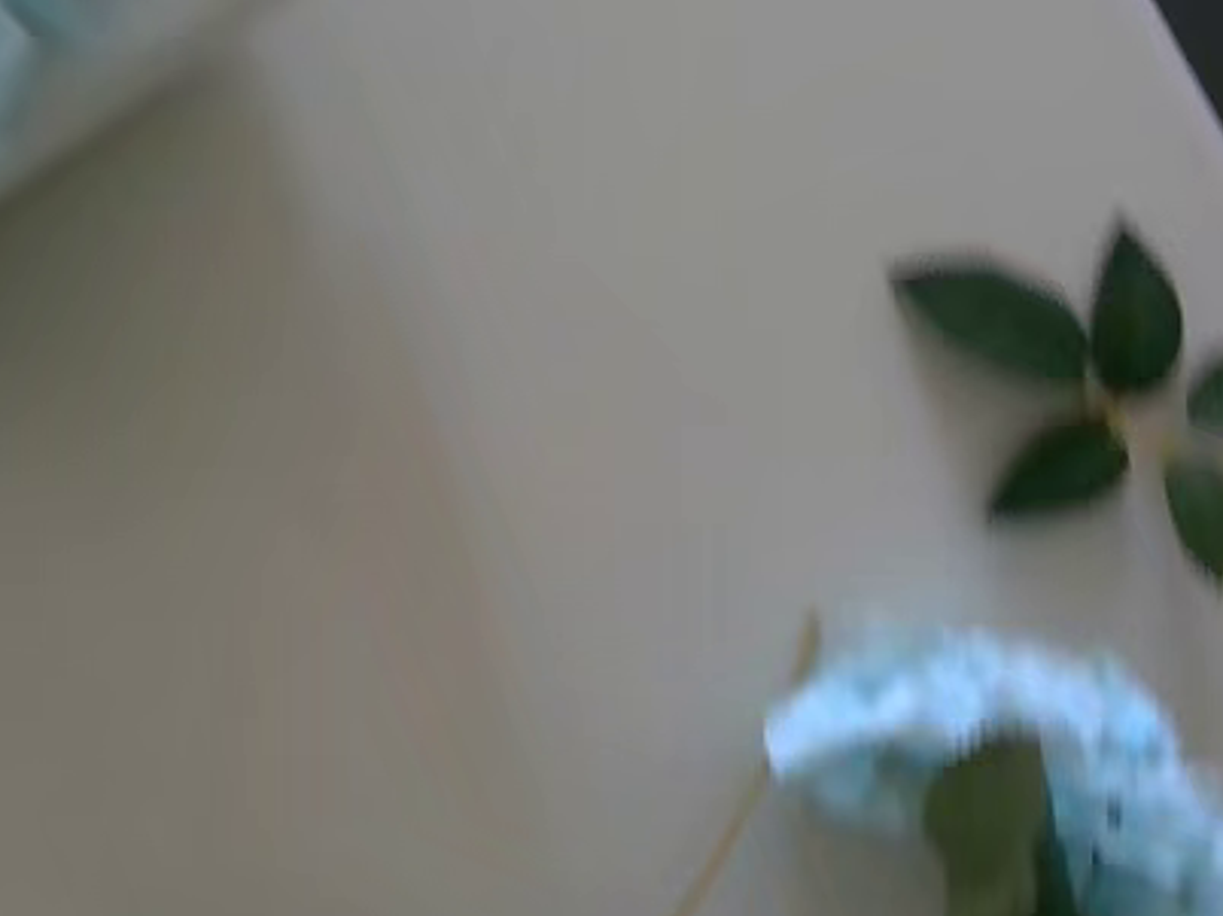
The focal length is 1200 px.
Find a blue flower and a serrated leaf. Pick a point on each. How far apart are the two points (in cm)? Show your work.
Blue flower: at (1142, 847), depth: about 31.7 cm
Serrated leaf: at (1136, 314), depth: about 39.8 cm
Gap in the image plane: about 15.6 cm
Depth gap = 39.8 - 31.7 = 8.1 cm
Straight-line distance = sqrt(gap in the image plane^2 + depth gap^2) = sqrt(15.6^2 + 8.1^2) = 17.6 cm
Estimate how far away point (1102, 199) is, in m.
0.402
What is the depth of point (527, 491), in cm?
37.1
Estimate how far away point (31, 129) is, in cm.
29.7
